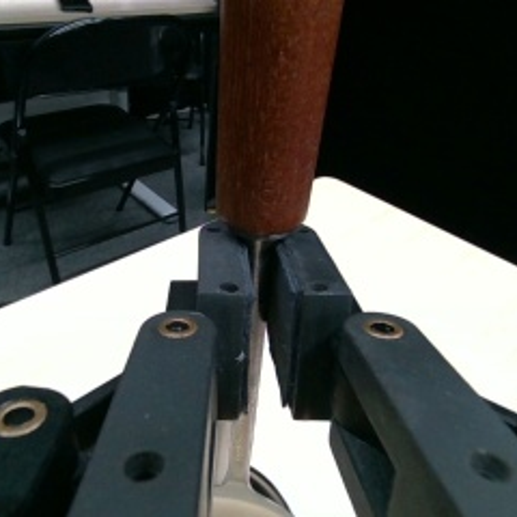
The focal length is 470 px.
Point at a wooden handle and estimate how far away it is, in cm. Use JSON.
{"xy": [281, 33], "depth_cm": 7.8}
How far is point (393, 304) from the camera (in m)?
0.525
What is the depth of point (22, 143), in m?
1.243
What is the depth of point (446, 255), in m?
0.617
